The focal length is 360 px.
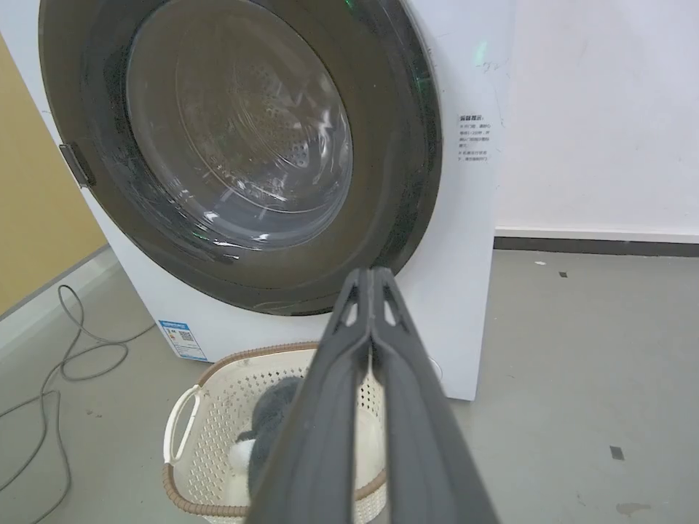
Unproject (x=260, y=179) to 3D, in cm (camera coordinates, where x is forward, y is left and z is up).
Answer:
(51.3, 12.6, 11.8)

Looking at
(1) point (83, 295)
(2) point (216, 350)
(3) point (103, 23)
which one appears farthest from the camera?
(1) point (83, 295)

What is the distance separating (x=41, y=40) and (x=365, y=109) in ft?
1.26

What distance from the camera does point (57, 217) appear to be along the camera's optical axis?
3.430 ft

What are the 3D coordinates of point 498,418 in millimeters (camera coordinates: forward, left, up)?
(603, -257, -270)

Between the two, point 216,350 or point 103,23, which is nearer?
point 103,23

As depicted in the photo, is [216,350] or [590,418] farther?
[216,350]

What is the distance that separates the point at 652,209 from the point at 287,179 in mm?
877

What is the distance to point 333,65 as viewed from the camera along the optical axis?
34.2cm

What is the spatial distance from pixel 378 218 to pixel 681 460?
59.3 centimetres

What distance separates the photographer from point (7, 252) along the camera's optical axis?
3.083ft

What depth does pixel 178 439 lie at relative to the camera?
0.66 meters

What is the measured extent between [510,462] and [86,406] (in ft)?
2.73

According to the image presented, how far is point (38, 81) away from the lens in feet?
1.53

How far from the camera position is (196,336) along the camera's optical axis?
0.71 m

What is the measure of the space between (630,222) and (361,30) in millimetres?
884

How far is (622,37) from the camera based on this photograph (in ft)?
2.15

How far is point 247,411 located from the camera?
2.090ft

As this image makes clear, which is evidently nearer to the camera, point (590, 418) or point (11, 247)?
point (590, 418)

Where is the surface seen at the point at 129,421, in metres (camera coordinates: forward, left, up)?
(0.711, 0.435, -0.315)

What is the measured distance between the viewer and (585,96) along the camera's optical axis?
72.8cm

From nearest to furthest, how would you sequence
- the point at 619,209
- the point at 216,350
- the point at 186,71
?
the point at 186,71 < the point at 216,350 < the point at 619,209

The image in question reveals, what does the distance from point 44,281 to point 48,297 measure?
0.05m
